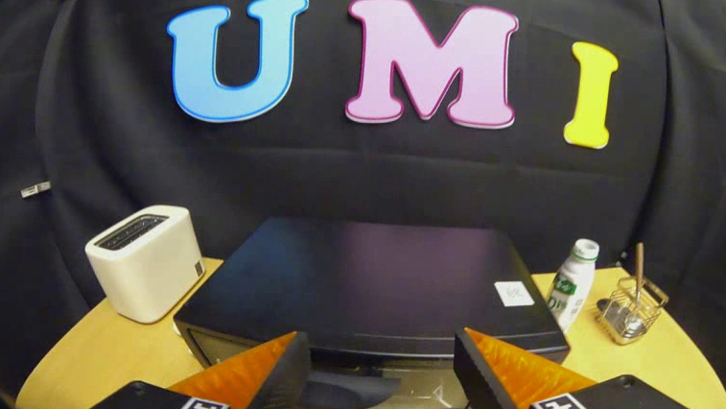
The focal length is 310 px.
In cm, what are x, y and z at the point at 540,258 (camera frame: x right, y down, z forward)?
(47.7, 17.0, 74.3)

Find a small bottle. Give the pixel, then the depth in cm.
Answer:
(573, 284), 34.8 cm

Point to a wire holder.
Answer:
[630,311]

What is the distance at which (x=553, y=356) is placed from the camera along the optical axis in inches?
7.05

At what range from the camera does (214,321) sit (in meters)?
0.224

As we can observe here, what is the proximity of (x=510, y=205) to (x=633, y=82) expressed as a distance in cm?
55.1

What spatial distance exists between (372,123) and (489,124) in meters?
0.251

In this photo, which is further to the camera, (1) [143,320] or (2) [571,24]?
(2) [571,24]

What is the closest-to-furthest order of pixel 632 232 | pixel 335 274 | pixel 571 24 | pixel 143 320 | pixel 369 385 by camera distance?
pixel 369 385 < pixel 335 274 < pixel 143 320 < pixel 571 24 < pixel 632 232

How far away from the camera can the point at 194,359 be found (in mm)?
361

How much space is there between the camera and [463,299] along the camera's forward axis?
25.2 cm

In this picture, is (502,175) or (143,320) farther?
(502,175)

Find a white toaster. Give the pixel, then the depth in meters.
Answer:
(145, 262), 0.409 meters

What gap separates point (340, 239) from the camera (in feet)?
1.201

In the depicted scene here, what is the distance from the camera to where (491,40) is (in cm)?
53.9

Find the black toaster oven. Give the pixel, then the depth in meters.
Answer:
(364, 284), 0.280 meters

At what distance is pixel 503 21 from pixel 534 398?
2.397 feet

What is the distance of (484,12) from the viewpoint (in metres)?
0.511

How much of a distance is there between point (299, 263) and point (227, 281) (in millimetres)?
78

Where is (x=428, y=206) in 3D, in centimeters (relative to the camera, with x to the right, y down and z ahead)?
(14.5, 0.6, 69.1)

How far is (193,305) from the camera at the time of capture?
23.9 cm
